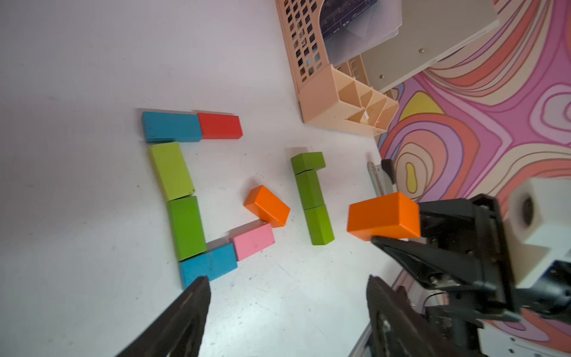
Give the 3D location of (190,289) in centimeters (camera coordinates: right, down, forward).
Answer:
(-4.0, 4.4, 8.3)

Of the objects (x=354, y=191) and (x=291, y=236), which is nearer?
(x=291, y=236)

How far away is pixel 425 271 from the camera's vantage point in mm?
205

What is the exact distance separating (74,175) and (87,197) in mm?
21

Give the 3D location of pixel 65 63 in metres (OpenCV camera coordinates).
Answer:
(-0.220, -0.105, 0.198)

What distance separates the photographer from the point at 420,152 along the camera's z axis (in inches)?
24.26

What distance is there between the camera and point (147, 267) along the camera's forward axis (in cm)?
20.0

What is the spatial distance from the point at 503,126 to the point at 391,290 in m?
0.646

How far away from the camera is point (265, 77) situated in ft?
1.258

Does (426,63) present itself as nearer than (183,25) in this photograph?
No

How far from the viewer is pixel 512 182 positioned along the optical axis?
485 mm

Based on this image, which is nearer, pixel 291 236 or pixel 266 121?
pixel 291 236

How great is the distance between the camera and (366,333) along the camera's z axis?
0.385 meters

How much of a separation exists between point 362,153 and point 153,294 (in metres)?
0.528

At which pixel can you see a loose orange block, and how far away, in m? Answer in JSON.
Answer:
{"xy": [267, 205], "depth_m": 0.278}

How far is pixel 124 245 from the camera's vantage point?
193mm

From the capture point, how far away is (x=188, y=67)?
0.284 m

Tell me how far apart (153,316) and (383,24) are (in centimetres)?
50.3
